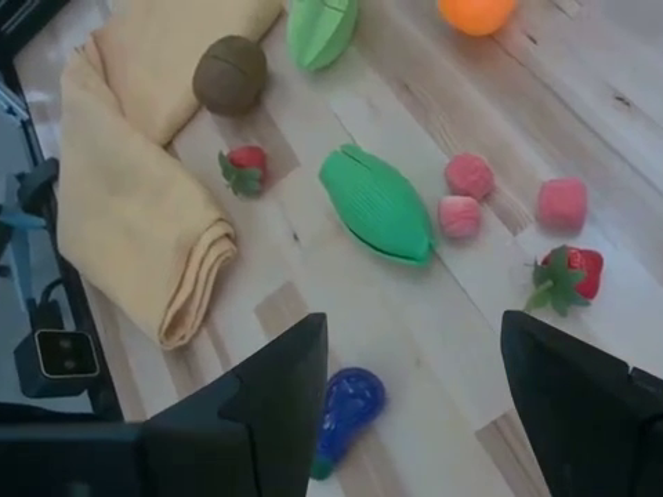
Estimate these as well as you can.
Assuming grippers parked at each side edge of the image and the closer one picks things up, will the left gripper pick up the strawberry seen at (569, 269)?
No.
If a left-to-right scan line sweeps across the photo, does it pass the gripper after or before the strawberry seen at (569, 269)?
Before.
